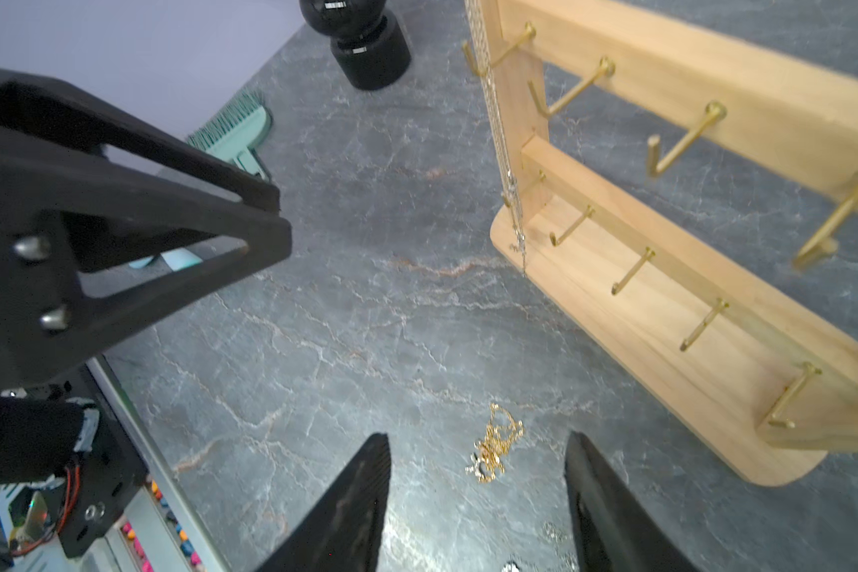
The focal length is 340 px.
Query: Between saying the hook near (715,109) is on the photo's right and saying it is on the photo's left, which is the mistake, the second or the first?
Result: the second
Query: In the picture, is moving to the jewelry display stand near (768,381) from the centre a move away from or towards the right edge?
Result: towards
